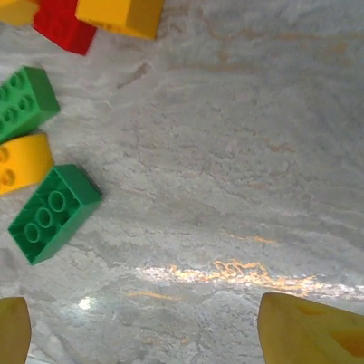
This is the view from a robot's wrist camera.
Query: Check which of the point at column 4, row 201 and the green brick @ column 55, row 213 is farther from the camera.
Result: The point at column 4, row 201
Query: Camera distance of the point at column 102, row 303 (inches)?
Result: About 9.1 in
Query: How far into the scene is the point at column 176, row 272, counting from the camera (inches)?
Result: About 8.1 in
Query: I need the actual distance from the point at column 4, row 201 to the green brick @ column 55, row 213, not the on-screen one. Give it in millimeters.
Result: About 71 mm
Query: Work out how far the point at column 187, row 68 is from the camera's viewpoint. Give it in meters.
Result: About 0.188 m
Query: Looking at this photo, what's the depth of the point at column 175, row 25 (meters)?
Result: About 0.188 m
